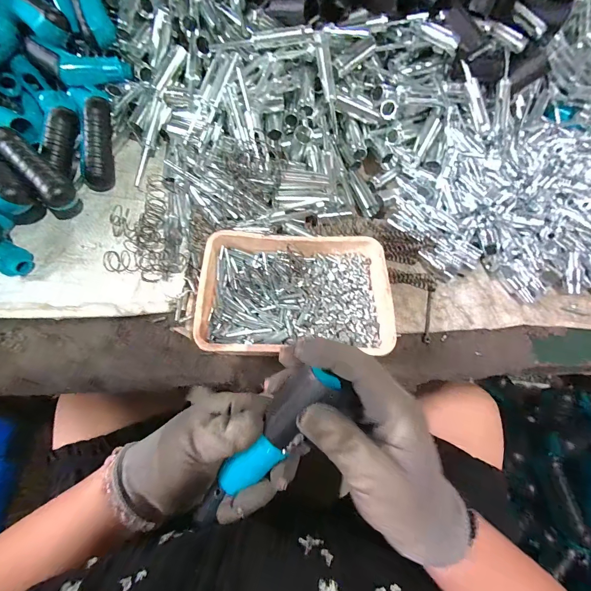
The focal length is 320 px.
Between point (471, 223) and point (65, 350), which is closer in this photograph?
point (65, 350)

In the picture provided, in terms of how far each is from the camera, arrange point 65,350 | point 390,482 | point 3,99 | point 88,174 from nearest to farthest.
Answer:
point 390,482 < point 65,350 < point 88,174 < point 3,99

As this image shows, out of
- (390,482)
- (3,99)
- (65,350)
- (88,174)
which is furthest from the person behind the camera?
(3,99)

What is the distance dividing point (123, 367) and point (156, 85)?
0.382m

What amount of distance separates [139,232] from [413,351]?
0.347 m

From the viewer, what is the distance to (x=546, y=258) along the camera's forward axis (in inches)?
16.22

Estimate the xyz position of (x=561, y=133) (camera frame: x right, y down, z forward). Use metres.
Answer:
(0.421, -0.257, 0.506)

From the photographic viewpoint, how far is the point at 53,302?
1.114 ft

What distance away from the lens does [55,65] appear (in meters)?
0.418

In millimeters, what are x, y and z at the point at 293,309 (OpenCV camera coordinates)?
(-2, 15, 358)

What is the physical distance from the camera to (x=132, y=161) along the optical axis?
449 millimetres

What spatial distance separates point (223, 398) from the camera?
262 millimetres

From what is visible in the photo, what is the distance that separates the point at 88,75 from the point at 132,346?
370 mm

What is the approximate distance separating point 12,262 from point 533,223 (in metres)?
0.604

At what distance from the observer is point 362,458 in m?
0.184

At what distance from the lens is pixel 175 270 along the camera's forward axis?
0.377m

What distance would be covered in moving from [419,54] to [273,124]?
275 millimetres

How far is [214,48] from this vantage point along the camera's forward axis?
420 mm

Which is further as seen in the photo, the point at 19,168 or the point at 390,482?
the point at 19,168

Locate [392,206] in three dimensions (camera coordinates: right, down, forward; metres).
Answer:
(0.134, -0.123, 0.442)

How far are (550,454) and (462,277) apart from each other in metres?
0.354

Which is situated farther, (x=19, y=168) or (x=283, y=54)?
(x=283, y=54)

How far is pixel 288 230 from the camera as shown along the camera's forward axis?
399 millimetres
